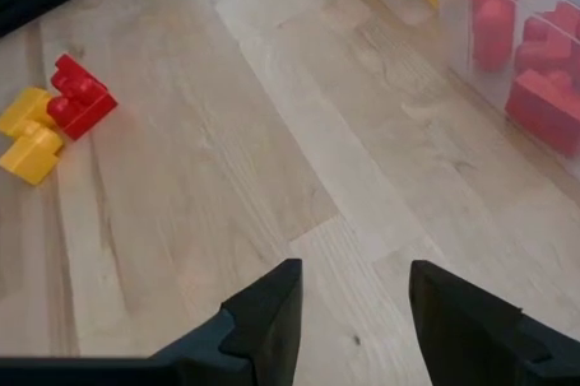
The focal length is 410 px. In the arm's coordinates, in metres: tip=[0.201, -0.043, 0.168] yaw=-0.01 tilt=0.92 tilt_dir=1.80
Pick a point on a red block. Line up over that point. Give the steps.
Red block: at (83, 105)
Where the gripper would land: (421, 369)
Error right in the image: about -0.325 m
Error up in the image: about 0.273 m
Image right, in the arm's axes = (cos(yaw), sin(yaw)) = (cos(-0.01), sin(-0.01)) = (1.000, -0.010)
Image up, in the arm's axes = (-sin(yaw), cos(yaw)) = (0.010, 1.000)
Move = error right * image right + error up * image up = -0.325 * (1.000, -0.010) + 0.273 * (0.010, 1.000) = (-0.322, 0.276) m
Target = tip + move = (0.201, -0.043) + (-0.322, 0.276) = (-0.121, 0.233) m
Distance to move = sqrt((-0.322)^2 + 0.276^2) = 0.424 m
Already lined up (within 0.02 m)? 0.424 >= 0.02, so no
